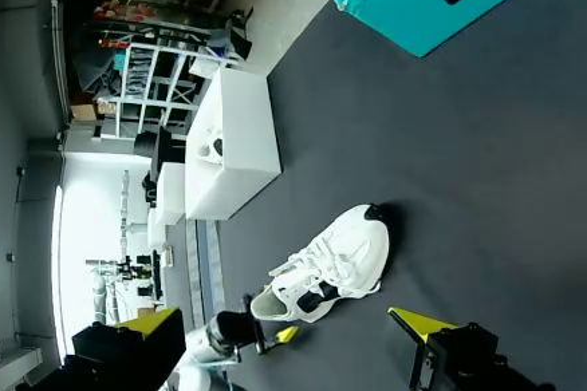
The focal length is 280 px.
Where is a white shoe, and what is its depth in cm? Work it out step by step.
Location: (341, 265)
Edge pixels: (304, 247), (345, 297)
Apparent size = √((345 - 304)² + (297 - 247)²) = 65 px
True size ≈ 9.3 cm
Distance = focal length · true size / apparent size = 280 · 9.3 / 65 = 40.1 cm
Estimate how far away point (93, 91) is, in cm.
298.3
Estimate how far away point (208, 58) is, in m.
3.011
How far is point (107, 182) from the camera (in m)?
4.177
